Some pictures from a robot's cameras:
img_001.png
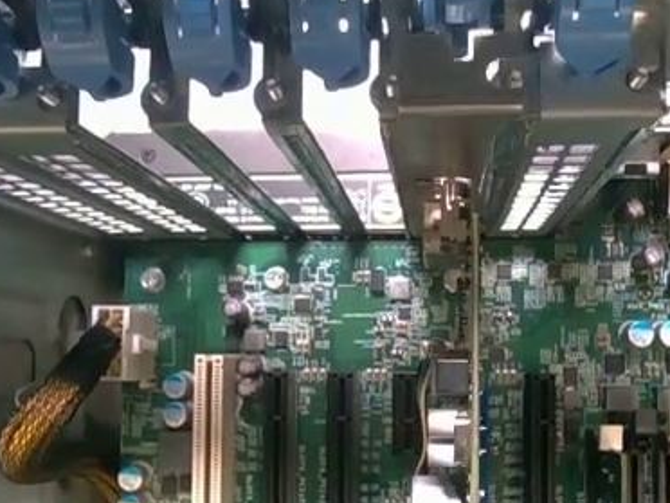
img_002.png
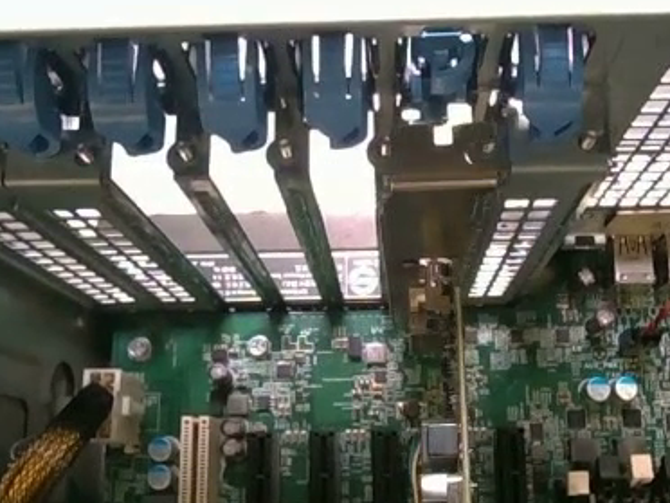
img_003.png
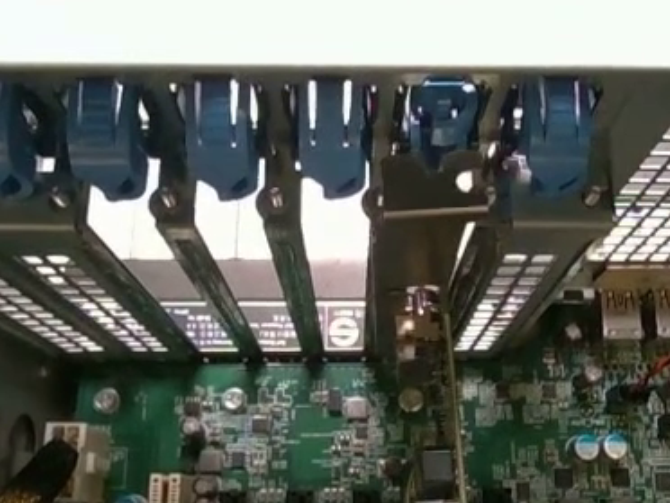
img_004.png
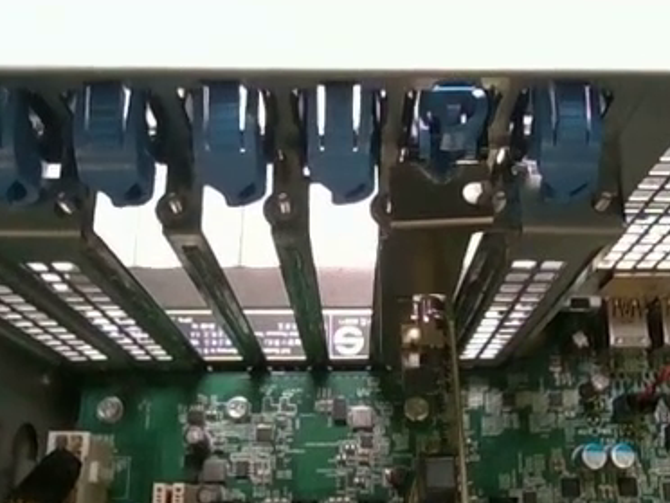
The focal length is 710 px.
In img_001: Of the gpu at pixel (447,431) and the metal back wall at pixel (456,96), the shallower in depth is the metal back wall.
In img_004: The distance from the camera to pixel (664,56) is 98 mm.
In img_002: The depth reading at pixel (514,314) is 242 mm.
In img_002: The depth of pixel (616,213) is 217 mm.
